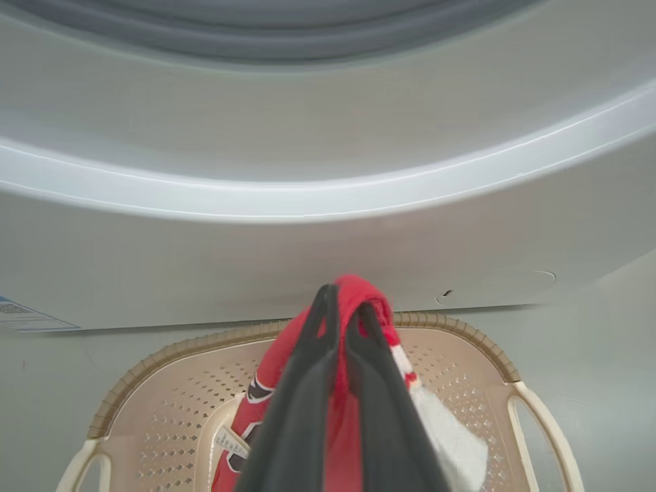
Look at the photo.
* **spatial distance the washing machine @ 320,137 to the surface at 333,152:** 1.0 centimetres
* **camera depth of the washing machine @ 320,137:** 14.7 centimetres
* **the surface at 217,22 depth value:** 10.4 centimetres
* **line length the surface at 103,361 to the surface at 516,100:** 39.0 centimetres
